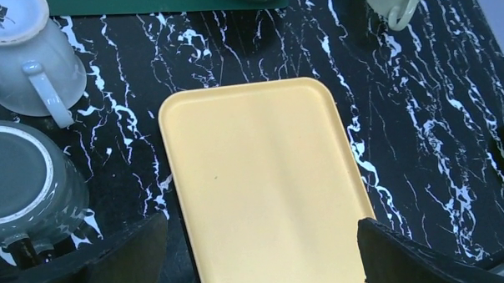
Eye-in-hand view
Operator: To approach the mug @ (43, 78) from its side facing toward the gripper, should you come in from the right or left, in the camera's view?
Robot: right
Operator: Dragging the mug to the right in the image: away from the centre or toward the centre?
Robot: toward the centre
